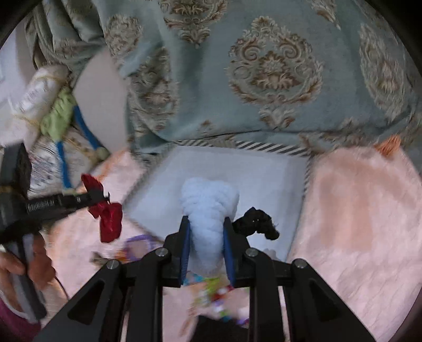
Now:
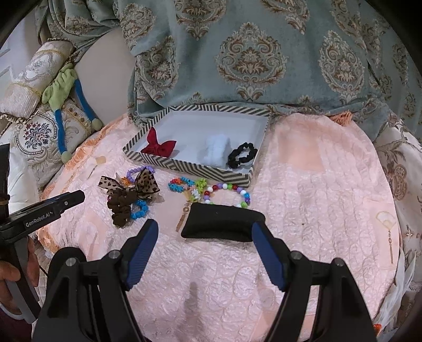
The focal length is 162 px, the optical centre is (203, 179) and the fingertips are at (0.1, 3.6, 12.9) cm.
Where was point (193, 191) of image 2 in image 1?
[201, 291]
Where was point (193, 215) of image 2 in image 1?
[199, 329]
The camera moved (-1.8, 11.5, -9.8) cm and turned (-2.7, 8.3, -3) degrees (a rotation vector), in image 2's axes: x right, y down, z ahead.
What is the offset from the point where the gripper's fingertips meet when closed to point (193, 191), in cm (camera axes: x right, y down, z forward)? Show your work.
In image 1: (201, 291)
Lens distortion: too large to triangulate
Depth by eye ≈ 27.2 cm
Right of the camera ≈ -1.8 cm
Down from the camera ≈ 1.9 cm
From the fingertips = (right, down, depth) − fingertips = (-1.8, 1.9, 27.2) − (0.1, 3.6, 12.9) = (-1.9, -1.7, 14.3) cm
If I closed now, would that point be between the fingertips? no
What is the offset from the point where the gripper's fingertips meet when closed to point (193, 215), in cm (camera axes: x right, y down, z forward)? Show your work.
In image 1: (199, 329)
Lens distortion: too large to triangulate
Depth by eye ≈ 21.3 cm
Right of the camera = (x − centre x) × depth ÷ focal length = (193 − 203) × 21.3 ÷ 162 = -1.3 cm
Down from the camera = (y − centre y) × depth ÷ focal length = (215 − 179) × 21.3 ÷ 162 = 4.7 cm
From the fingertips = (right, down, depth) − fingertips = (-1.3, 4.7, 21.3) − (0.1, 3.6, 12.9) = (-1.4, 1.1, 8.4) cm
If I closed now, would that point be between the fingertips? no
